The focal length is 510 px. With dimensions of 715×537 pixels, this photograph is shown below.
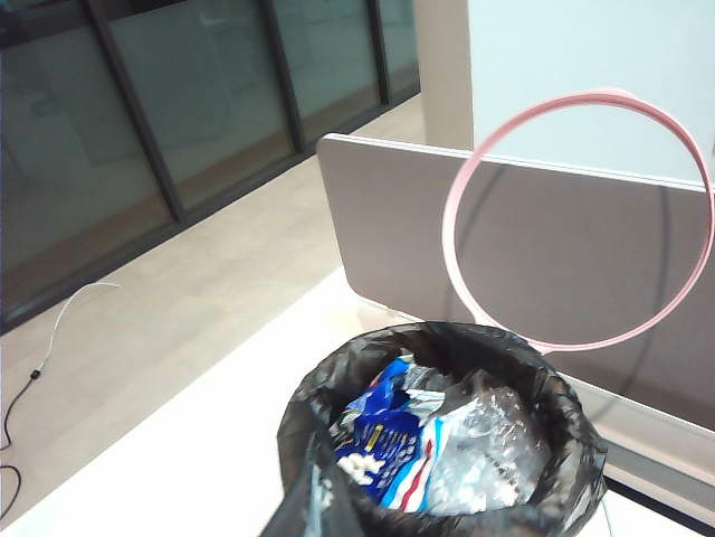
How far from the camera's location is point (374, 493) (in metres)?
0.39

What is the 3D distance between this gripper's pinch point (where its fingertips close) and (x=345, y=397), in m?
0.39

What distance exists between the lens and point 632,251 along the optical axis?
0.57 m

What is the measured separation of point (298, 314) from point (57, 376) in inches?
63.84

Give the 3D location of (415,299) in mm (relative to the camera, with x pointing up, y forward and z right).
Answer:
(-56, 875, 88)

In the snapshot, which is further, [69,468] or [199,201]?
[199,201]

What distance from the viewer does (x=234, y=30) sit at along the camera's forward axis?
10.122ft

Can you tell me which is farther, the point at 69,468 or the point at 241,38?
the point at 241,38

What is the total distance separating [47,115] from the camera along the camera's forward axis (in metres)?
2.44

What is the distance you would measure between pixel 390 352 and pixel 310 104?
3.41 metres

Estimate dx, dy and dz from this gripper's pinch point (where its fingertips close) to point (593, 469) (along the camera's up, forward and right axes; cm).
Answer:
(-11.5, 28.8, 18.1)

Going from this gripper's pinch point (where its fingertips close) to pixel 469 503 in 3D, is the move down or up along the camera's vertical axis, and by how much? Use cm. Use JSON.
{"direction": "down", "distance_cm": 13.4}

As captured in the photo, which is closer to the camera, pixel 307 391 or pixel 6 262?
pixel 307 391

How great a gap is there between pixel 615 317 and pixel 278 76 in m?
3.19

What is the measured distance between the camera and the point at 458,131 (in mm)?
2151

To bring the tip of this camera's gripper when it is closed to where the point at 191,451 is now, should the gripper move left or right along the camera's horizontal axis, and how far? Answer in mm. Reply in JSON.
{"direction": "left", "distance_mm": 249}

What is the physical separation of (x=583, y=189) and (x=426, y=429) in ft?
1.08

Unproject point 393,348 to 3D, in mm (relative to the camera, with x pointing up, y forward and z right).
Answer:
(-84, 520, 30)

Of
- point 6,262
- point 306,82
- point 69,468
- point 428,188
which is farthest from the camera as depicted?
point 306,82

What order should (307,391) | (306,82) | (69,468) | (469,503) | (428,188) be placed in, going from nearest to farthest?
(469,503) < (307,391) < (428,188) < (69,468) < (306,82)

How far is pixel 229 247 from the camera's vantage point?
277.6 cm

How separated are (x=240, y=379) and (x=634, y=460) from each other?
0.60 meters

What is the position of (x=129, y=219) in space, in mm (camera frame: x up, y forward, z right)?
(264, 2864, -1319)

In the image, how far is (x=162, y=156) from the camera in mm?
2895

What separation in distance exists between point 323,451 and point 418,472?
0.08 meters

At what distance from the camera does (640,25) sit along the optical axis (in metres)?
1.76

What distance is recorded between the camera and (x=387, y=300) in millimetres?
929
